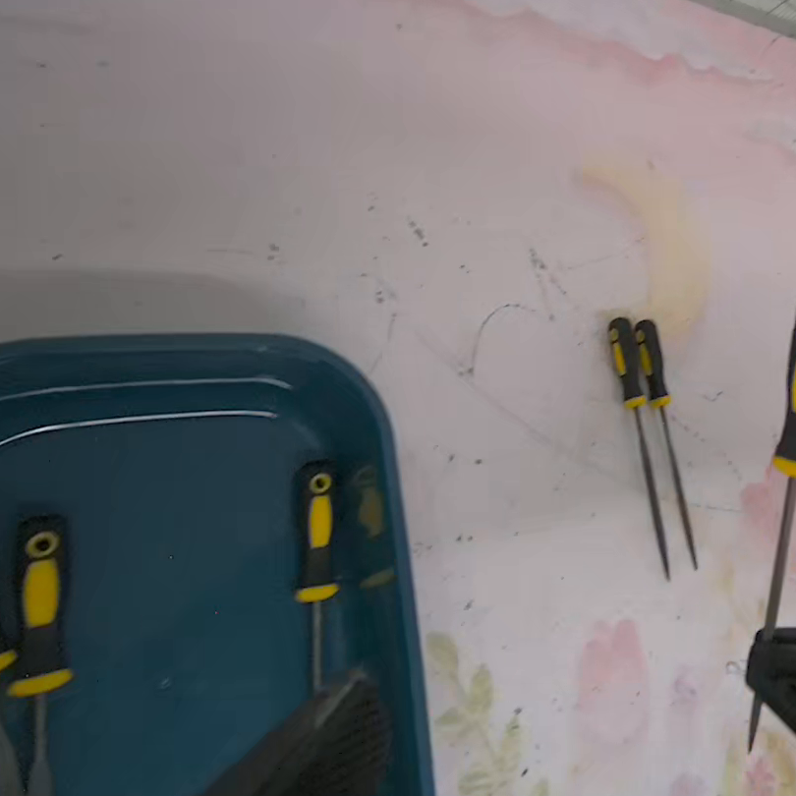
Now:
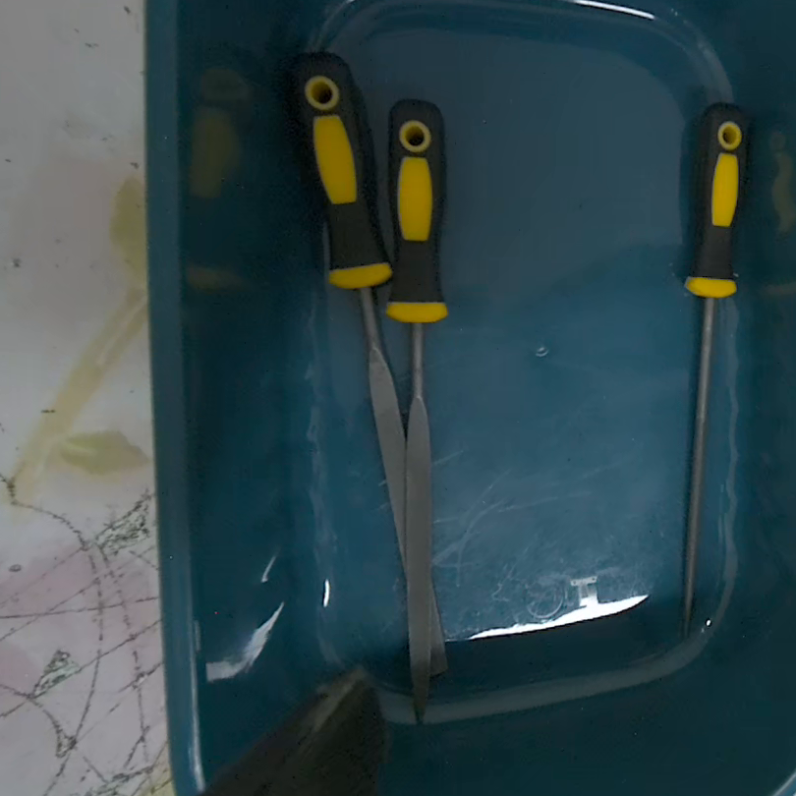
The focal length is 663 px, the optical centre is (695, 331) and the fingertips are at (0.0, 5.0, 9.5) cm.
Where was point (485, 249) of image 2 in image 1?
[106, 611]
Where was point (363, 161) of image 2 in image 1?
out of view
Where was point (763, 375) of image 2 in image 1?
[366, 649]
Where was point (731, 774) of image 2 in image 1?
out of view
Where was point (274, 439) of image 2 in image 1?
out of view
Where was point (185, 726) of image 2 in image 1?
out of view
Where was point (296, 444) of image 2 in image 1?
out of view
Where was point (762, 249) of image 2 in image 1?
[357, 553]
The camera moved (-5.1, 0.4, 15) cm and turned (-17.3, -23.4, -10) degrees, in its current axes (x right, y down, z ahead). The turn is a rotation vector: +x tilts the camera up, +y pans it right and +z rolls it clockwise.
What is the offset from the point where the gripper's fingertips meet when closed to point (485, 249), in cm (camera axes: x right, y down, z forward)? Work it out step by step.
Match in image 1: (106, 611)
Lens distortion: small, but non-square pixels can throw off triangulation
Depth by eye ≈ 21.4 cm
Right of the camera = (x - centre x) * depth / focal length = (485 - 695) * 21.4 / 663 = -6.8 cm
Down from the camera = (y - centre y) * depth / focal length = (249 - 331) * 21.4 / 663 = -2.6 cm
Offset = (right, down, depth) - fingertips = (-6.8, -2.6, 21.4) - (0.0, 5.0, 9.5) = (-6.8, -7.6, 11.9) cm
Between the fingers? no
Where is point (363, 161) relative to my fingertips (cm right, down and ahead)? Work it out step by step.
Match in image 1: out of view, so can't triangulate
Depth by eye ≈ 19.0 cm
Right of the camera ≈ -9.5 cm
Down from the camera ≈ -4.6 cm
Offset = (right, down, depth) - fingertips = (-9.5, -4.6, 19.0) - (0.0, 5.0, 9.5) = (-9.5, -9.6, 9.5) cm
Between the fingers? no
